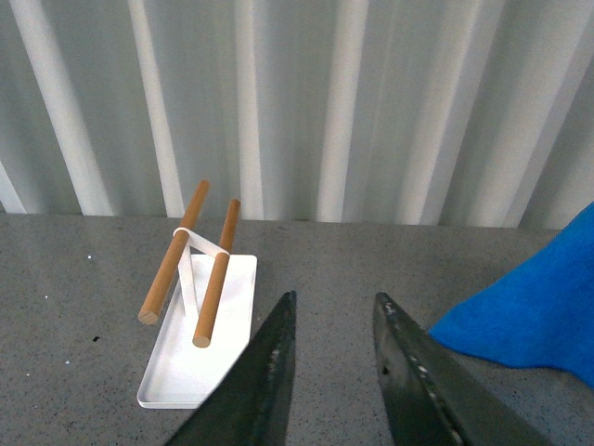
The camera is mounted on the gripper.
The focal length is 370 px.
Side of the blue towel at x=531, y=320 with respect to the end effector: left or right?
right
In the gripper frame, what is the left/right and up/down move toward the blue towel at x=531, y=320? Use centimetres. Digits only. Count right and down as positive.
[23.6, 20.5]
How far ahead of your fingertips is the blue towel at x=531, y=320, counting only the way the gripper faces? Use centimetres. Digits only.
20.6
